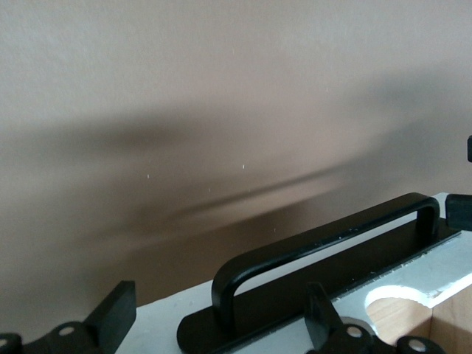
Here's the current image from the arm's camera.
Query: What's the horizontal offset of the bend near 225,295 from the tool tip in this view? (Unit: centimetres)
Result: 0.4cm right
